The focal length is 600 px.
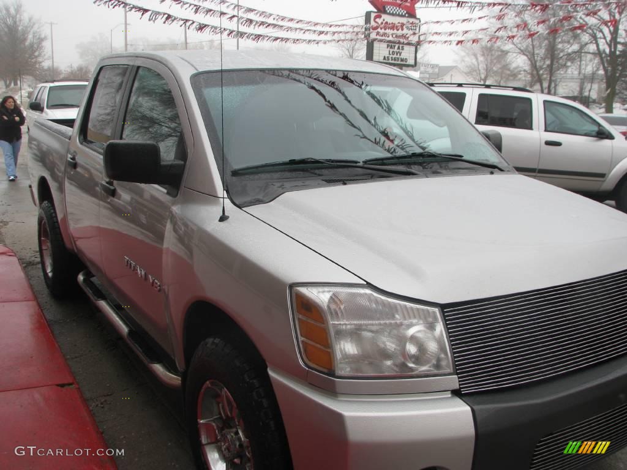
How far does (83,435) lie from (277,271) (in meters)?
1.63

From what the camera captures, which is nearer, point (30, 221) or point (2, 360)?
point (2, 360)

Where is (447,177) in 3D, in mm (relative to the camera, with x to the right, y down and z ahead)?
(626, -269, 2801)

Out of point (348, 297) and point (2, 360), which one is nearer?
point (348, 297)

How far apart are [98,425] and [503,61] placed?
55.4m

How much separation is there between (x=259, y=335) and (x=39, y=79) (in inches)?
1361

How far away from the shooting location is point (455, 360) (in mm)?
1791

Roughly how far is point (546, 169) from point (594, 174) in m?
0.78

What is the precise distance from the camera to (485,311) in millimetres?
1831

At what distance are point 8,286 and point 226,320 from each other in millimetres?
3563

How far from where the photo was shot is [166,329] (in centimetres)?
274

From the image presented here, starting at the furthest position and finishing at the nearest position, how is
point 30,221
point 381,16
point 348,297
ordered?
point 381,16 > point 30,221 > point 348,297

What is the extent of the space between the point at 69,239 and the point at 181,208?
219cm

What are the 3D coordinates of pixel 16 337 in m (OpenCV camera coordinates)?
(-1.98, 0.68, 4.02)

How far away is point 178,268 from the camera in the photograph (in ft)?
8.15

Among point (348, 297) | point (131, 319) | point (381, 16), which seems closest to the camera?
point (348, 297)

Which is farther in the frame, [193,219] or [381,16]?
[381,16]

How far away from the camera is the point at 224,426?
231 cm

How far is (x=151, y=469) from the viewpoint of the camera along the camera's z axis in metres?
2.84

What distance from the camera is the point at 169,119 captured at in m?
2.93

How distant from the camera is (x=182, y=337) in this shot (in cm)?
253

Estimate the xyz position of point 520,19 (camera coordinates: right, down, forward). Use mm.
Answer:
(5075, -5270, 14734)

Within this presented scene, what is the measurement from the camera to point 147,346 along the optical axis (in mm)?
3186
